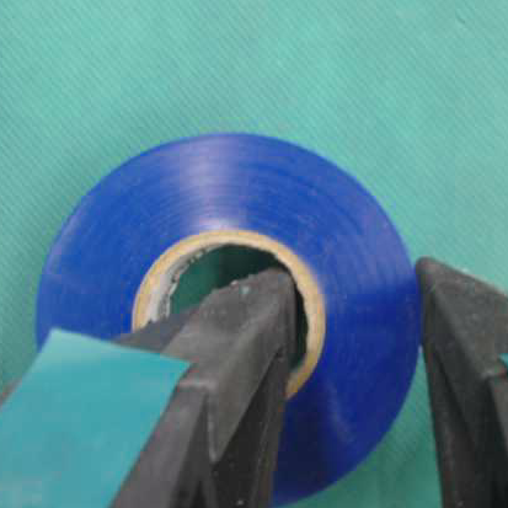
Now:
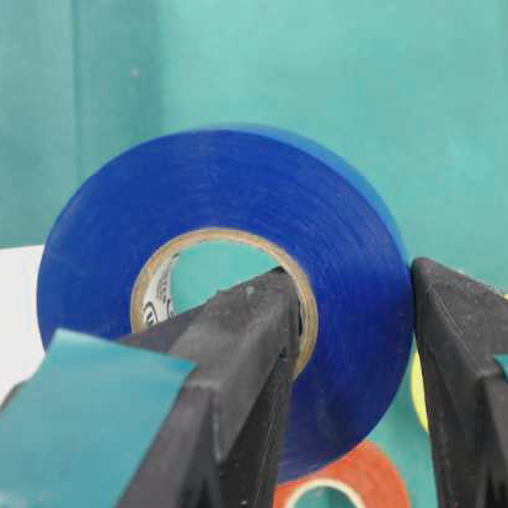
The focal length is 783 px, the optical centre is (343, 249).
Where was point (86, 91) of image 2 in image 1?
out of view
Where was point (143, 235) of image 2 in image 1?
moved
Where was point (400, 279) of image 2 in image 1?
moved
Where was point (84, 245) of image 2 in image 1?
moved
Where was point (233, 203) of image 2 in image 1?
moved
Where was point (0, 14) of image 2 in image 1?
out of view
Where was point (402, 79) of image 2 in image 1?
out of view
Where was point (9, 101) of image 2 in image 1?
out of view
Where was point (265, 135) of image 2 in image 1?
moved
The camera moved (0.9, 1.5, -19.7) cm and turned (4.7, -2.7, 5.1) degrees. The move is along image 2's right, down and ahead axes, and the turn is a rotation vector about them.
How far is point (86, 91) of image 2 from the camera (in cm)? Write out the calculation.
Match in image 1: out of view, so can't triangulate
Depth by eye ≈ 39.2 cm
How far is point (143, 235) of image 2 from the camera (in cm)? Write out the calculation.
Match in image 1: it moved, so can't triangulate
Depth by eye ≈ 14.7 cm
